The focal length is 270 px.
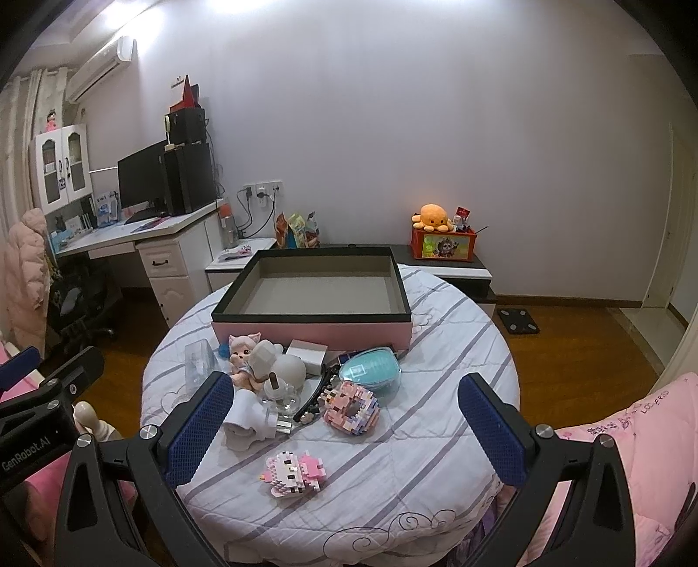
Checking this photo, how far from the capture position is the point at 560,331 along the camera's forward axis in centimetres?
136.9

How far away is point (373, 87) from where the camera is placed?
3.507 feet

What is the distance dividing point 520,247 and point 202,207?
192.0 cm

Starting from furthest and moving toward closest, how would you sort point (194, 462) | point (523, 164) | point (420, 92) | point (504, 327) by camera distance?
point (504, 327) → point (523, 164) → point (420, 92) → point (194, 462)

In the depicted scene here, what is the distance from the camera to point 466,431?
0.24 meters

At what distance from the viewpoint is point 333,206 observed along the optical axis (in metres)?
1.44

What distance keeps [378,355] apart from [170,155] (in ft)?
4.52

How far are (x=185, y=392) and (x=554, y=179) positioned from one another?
1956 mm

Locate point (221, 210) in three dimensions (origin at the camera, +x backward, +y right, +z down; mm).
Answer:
(-1359, -692, -506)

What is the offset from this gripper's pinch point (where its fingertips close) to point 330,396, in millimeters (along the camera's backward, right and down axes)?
(-145, -15, 67)

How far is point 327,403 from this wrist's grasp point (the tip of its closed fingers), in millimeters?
163

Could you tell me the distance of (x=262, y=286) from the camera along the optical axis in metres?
0.52

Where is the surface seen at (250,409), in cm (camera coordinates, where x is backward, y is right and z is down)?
(-23.9, -9.2, 10.9)

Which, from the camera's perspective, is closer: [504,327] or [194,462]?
[194,462]

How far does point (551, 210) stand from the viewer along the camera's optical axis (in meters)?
1.27

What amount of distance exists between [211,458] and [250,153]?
1517mm

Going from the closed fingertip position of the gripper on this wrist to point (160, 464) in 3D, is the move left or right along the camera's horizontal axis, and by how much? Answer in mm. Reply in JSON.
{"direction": "left", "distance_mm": 55}

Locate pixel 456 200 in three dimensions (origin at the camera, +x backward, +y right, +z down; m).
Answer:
(-1.354, 0.639, -0.557)

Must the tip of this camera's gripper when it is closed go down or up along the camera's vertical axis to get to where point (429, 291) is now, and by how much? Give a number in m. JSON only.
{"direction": "up", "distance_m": 0.051}

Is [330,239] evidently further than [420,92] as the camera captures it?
Yes

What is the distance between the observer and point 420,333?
0.39 m

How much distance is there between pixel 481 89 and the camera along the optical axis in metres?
0.98

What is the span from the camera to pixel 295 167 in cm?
133.9

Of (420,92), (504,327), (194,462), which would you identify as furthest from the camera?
(504,327)

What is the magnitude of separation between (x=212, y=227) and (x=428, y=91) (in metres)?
1.39

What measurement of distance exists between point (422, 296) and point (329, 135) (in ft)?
3.84
